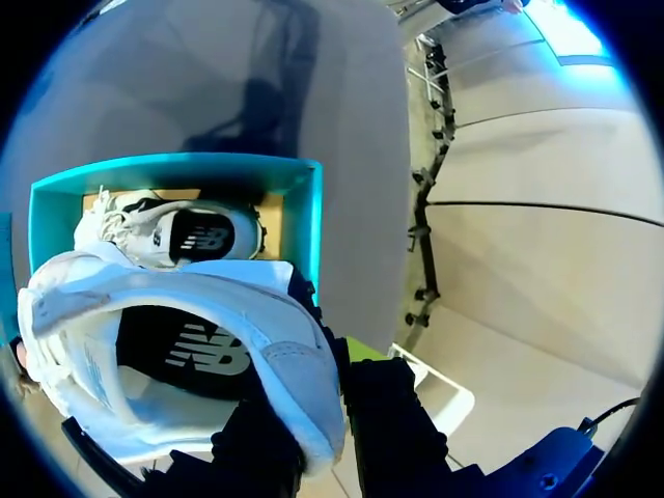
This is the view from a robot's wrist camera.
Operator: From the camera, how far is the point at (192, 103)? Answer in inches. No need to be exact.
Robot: 9
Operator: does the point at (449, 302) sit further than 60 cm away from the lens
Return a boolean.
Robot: True
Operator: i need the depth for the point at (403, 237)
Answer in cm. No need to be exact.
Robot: 41
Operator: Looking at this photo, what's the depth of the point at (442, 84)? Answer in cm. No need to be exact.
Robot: 134
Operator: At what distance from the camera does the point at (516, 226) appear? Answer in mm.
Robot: 714
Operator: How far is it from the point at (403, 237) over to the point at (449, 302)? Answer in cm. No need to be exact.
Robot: 119
